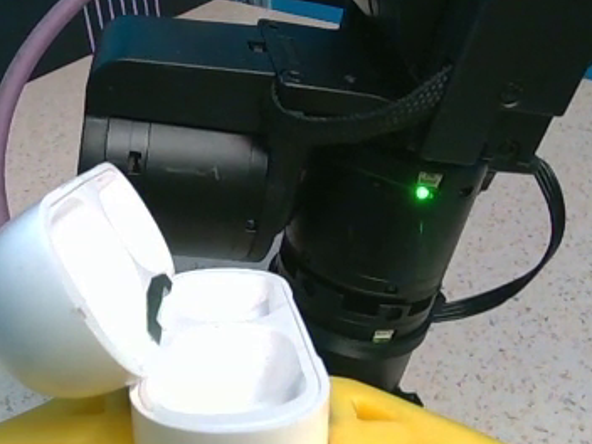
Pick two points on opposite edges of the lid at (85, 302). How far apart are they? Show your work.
Actual size: about 2.0 cm
Edge pixels: (26, 213), (136, 378)
Apparent size = sqrt((136 - 26)^2 + (378 - 213)^2) = 198 px
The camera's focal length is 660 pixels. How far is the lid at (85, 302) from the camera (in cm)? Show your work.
Distance = focal length * actual size / apparent size = 660 * 2.0 / 198 = 6.7 cm
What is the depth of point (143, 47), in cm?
17.5
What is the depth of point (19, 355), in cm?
6.3
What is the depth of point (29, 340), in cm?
6.2
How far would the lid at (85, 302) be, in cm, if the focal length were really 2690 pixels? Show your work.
Distance = focal length * actual size / apparent size = 2690 * 2.0 / 198 = 27.2 cm
